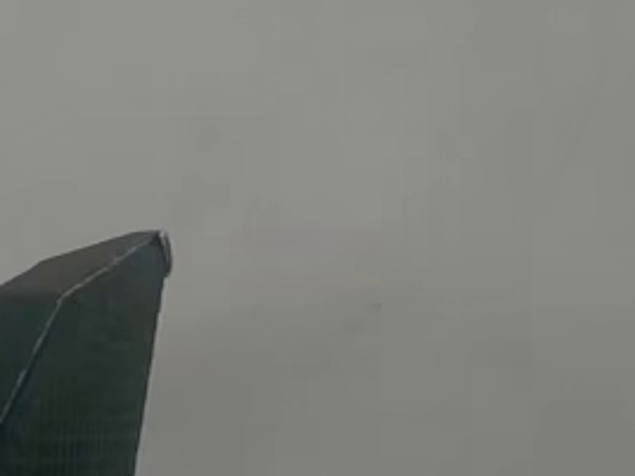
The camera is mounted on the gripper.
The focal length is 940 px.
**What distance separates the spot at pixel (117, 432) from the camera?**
85 mm

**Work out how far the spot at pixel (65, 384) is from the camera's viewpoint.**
74 mm

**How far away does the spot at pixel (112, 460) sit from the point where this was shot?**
83 mm

